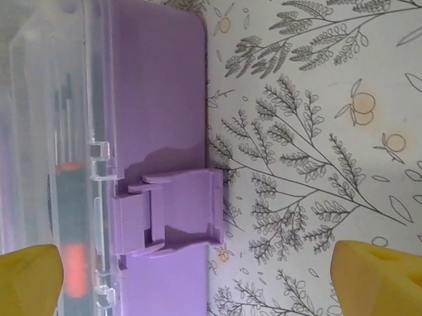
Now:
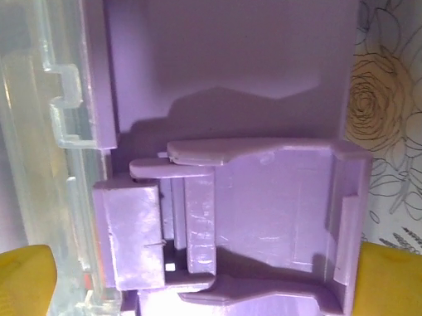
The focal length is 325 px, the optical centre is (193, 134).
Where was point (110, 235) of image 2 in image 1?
moved
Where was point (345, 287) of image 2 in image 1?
moved
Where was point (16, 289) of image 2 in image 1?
on the gripper
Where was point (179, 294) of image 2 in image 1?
moved
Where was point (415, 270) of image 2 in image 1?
on the gripper
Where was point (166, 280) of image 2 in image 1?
moved
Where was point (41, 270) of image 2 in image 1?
on the gripper
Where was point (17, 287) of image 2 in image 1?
on the gripper
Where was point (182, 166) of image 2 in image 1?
moved
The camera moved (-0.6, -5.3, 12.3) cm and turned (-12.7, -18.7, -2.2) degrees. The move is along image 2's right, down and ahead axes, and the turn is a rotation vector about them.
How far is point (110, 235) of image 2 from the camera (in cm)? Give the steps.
Match in image 1: it moved, so can't triangulate
Estimated depth ≈ 7.8 cm
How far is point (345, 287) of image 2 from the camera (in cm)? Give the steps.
Match in image 1: it moved, so can't triangulate
Estimated depth ≈ 8.1 cm
